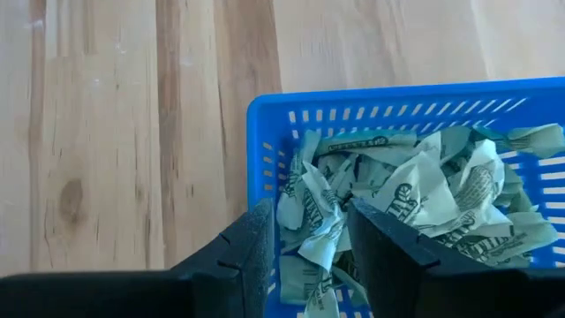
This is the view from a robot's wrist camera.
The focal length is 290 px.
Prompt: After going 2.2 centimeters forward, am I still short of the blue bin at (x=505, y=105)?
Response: Yes

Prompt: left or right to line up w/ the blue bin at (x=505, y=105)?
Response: right

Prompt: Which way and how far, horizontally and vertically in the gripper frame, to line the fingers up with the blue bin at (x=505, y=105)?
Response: Right by 9.8 centimeters, up by 3.1 centimeters

